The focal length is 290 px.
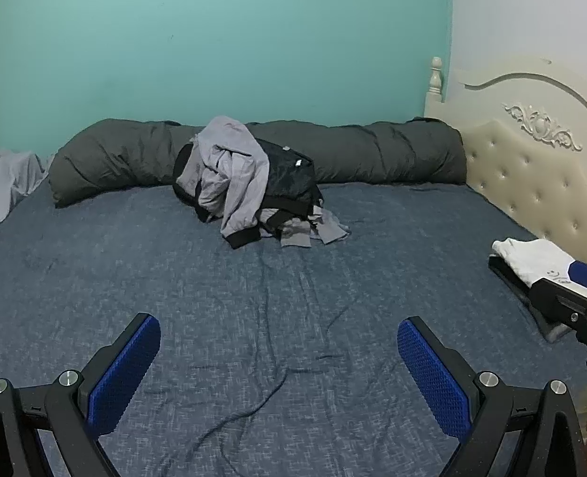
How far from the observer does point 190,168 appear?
924mm

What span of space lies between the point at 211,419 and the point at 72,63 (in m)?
1.539

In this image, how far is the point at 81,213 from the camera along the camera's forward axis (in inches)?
32.11

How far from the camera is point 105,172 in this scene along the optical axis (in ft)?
2.893

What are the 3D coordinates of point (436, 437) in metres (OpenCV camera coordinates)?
(0.235, 0.321, 0.348)

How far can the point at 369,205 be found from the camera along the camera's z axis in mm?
1039

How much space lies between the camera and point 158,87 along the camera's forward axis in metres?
1.111

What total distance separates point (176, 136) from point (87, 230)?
0.521m

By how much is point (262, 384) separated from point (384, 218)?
2.340ft

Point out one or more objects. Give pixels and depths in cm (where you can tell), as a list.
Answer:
- cream headboard [536, 172]
- blue bedsheet [277, 332]: 54.5 cm
- dark rolled quilt [352, 153]: 114.1 cm

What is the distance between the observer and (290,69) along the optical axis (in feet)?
3.959

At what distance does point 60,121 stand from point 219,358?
1.423 metres

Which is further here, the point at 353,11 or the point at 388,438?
the point at 353,11

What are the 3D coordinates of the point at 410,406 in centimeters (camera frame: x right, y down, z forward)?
(20.2, 28.4, 40.5)

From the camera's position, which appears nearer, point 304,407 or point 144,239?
point 304,407

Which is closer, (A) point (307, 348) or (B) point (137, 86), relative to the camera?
(A) point (307, 348)

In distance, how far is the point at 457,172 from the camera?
1165 mm

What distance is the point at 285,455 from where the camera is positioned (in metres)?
0.334
